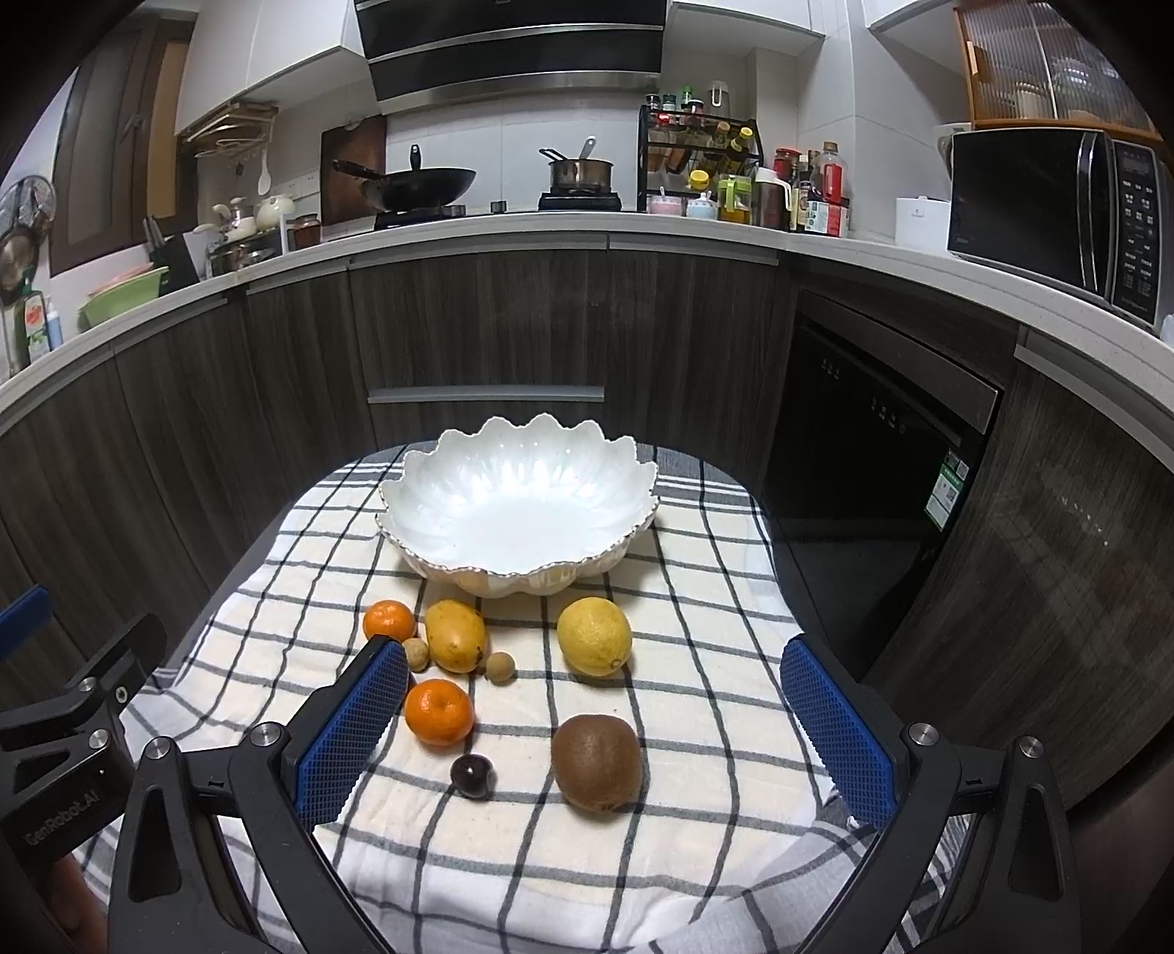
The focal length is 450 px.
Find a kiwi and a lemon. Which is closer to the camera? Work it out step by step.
Kiwi: pixel (593, 750), depth ≈ 23.1 cm
Lemon: pixel (593, 627), depth ≈ 31.2 cm
Comparison: 23.1 < 31.2
Answer: kiwi
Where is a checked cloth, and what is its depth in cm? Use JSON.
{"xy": [739, 842], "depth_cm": 21.3}
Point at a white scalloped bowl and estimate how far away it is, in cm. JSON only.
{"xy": [511, 508], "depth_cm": 50.4}
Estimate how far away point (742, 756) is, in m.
0.267
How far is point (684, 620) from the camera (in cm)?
37.9
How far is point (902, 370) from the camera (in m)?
0.468
